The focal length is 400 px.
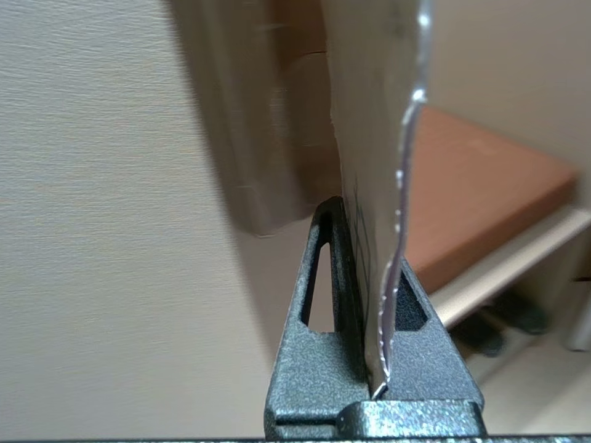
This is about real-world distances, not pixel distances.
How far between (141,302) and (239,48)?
0.120m

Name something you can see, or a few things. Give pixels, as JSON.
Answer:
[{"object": "card", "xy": [374, 203]}]

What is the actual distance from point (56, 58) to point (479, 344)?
1.032 metres

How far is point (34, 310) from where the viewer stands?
161 millimetres

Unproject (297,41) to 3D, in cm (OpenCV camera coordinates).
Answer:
(0.1, -6.3, 14.2)

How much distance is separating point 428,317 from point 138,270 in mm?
133

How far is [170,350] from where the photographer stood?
0.209 meters

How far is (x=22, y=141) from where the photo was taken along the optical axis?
133 millimetres

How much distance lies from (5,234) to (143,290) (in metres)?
0.059

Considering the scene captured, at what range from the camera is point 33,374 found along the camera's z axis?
17.3 centimetres

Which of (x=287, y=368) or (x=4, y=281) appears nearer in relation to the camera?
(x=287, y=368)

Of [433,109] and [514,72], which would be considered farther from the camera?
[433,109]

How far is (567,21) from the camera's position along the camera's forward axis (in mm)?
691

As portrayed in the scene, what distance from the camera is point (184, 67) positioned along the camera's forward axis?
0.146 meters

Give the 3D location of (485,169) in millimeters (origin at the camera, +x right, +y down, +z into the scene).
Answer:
(379, -104, 788)

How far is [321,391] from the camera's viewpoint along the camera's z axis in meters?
0.074

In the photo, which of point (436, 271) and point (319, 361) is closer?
point (319, 361)

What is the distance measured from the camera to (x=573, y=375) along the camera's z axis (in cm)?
96.2
